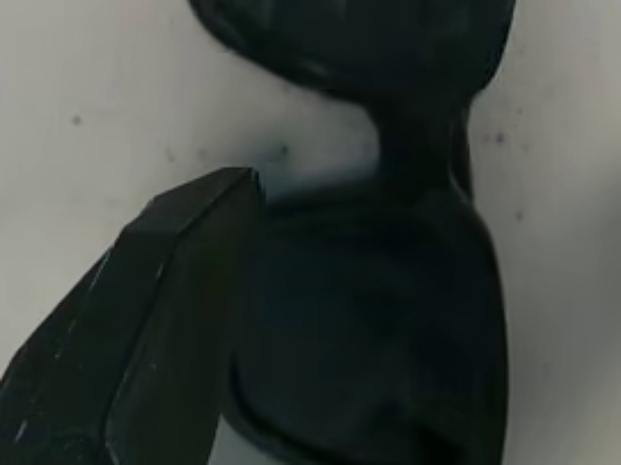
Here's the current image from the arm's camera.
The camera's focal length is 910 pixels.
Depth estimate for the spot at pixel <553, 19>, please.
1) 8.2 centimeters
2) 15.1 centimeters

2

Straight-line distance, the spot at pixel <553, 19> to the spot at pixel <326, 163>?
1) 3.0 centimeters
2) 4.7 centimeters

2

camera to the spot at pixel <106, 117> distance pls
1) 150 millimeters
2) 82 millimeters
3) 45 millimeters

1

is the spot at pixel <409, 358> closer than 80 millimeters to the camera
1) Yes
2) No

2

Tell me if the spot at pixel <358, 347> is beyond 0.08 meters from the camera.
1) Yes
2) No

1

